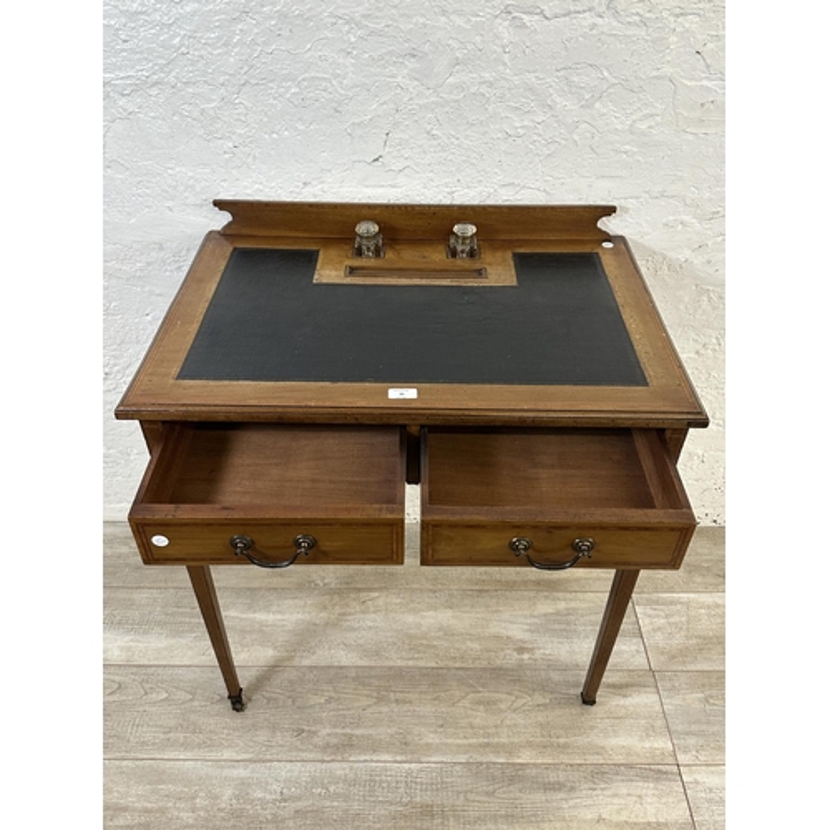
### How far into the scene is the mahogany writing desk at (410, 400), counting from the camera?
1.633 m

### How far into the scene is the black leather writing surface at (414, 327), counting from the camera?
1.762 m

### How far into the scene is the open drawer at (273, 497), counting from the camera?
1.709 m

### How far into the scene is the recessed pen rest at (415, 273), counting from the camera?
1.891 m

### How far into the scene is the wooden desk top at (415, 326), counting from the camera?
1.765 m

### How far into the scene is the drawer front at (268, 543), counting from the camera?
1.611 m

